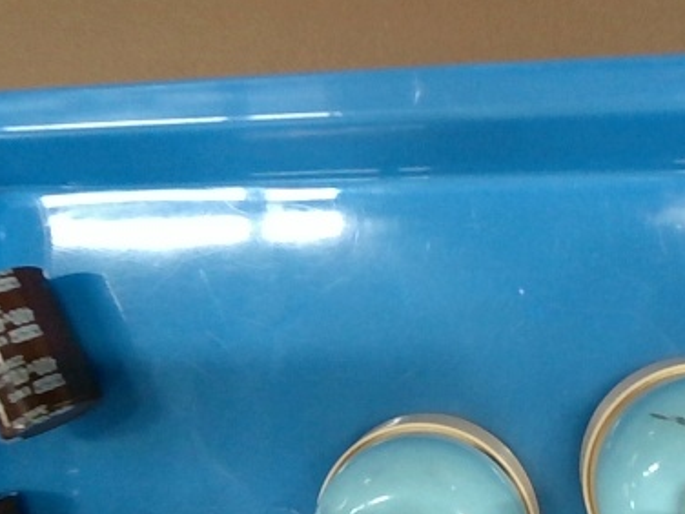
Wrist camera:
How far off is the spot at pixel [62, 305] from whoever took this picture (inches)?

It's roughly 9.7 inches from the lens.

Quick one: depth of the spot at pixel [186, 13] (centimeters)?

24.0 centimeters from the camera.

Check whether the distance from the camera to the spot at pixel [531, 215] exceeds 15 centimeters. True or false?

true

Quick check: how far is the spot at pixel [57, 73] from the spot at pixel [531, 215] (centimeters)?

About 16.7 centimeters.

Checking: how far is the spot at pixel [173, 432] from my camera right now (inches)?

9.1 inches or so.

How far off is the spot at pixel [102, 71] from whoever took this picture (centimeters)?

Somewhere near 24.8 centimeters.

